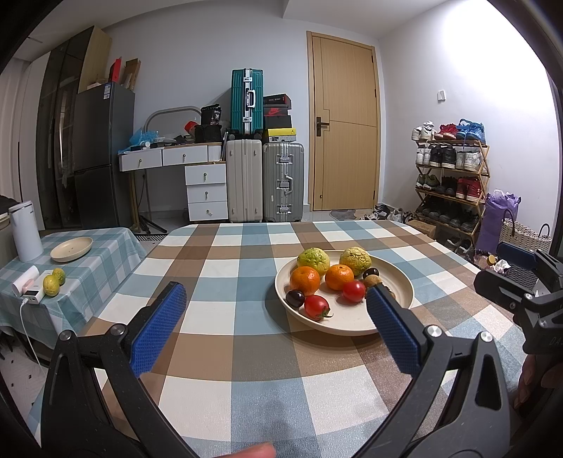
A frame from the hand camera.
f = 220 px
Distance of the point at 217,310 from the lens?
~0.26 m
Estimate the camera's range to the point at 157,288.
~0.29 m
Next, the distance between the point at 217,310 and the point at 157,288.
~0.12 m
